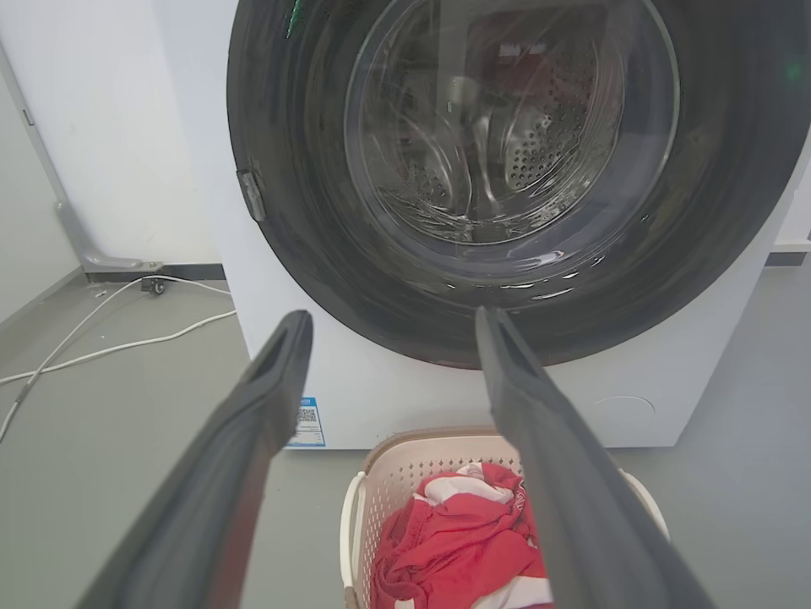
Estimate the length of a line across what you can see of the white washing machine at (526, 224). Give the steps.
True size ≈ 59.9 cm
Opposite edges: (212, 224), (779, 224)
Size in pixels = 779 − 212 = 567 px
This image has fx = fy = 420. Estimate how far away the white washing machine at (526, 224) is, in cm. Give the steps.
Depth = focal length × true size ÷ size in pixels = 420 × 59.9 ÷ 567 = 44.4 cm
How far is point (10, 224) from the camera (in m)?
0.901
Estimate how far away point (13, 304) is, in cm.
91.0
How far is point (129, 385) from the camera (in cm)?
83.2
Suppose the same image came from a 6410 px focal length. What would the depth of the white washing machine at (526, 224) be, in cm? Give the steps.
Depth = focal length × true size ÷ size in pixels = 6410 × 59.9 ÷ 567 = 677.2 cm
